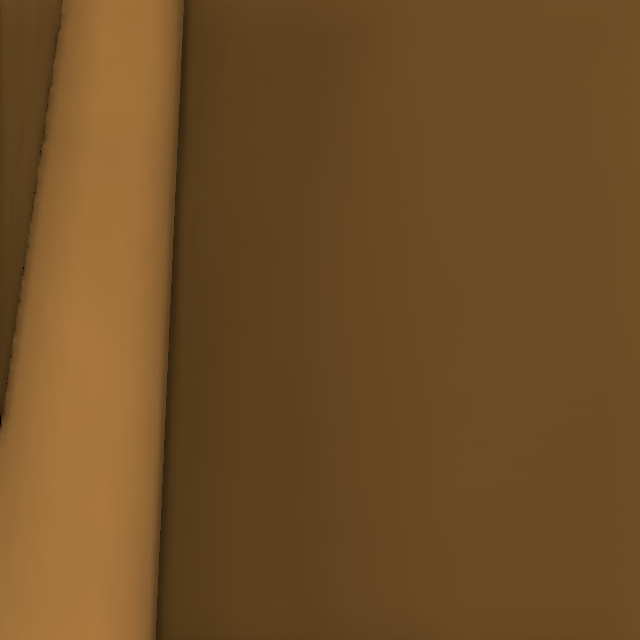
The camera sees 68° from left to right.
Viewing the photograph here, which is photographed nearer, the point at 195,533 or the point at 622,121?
the point at 622,121

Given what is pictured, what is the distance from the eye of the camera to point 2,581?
0.33 metres

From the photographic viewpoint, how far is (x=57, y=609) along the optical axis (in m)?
0.34

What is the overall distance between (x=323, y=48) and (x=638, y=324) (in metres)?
0.20

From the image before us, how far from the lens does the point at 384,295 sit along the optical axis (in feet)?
0.54

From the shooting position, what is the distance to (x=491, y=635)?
11.4 centimetres

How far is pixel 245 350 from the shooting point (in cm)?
27.1

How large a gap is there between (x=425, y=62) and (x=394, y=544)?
15.7 centimetres

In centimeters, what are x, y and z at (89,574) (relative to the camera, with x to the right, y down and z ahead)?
(-17.2, 19.0, 35.5)

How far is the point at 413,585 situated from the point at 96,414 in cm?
32.7

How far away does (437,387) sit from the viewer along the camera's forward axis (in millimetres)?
139

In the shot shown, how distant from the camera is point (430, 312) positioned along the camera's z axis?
0.14 meters

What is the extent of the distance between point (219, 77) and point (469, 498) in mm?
377

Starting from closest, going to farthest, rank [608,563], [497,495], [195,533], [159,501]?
[608,563]
[497,495]
[195,533]
[159,501]

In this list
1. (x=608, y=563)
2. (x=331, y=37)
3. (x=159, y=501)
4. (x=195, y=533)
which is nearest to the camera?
(x=608, y=563)

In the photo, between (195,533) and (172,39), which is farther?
(172,39)

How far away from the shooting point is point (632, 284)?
0.10m

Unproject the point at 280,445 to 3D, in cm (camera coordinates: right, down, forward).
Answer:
(-1.8, 5.8, 22.1)

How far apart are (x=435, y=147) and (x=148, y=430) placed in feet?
1.14

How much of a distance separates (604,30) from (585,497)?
0.336 feet

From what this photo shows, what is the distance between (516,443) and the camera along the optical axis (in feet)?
0.38

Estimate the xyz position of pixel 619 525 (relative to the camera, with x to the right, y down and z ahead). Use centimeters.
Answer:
(5.8, 4.0, 9.3)

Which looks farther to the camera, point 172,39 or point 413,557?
point 172,39
